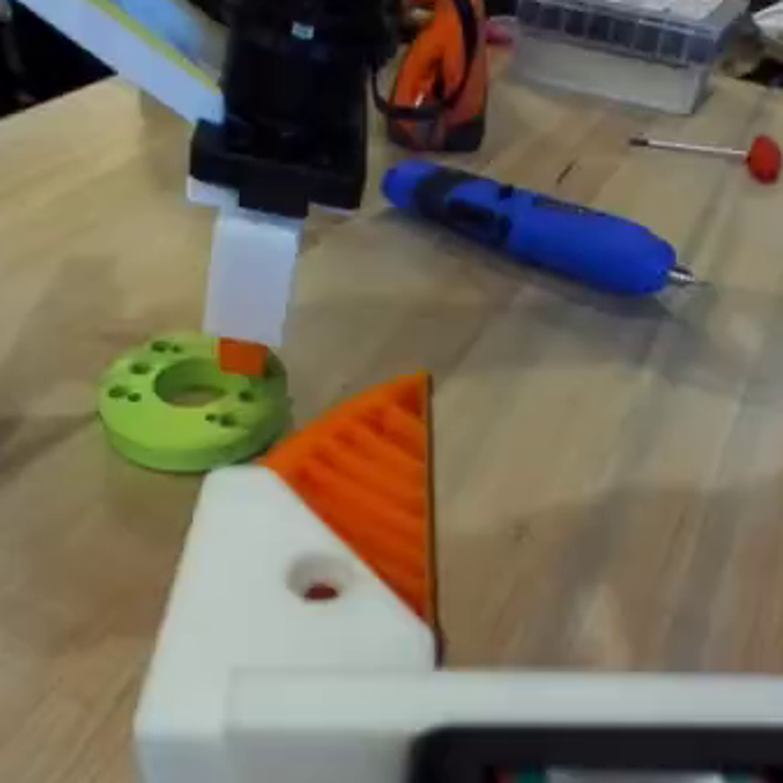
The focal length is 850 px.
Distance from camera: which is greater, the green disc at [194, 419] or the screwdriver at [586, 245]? The screwdriver is more distant.
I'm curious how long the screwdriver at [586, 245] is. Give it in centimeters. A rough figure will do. I make the screwdriver at [586, 245] about 22 cm.
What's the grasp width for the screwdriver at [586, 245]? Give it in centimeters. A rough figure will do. My estimate is 4 cm.
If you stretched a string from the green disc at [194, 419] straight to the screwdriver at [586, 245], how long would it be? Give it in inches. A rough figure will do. I'd say 10 in.
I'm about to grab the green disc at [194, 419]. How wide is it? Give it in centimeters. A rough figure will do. Roughly 9 cm.
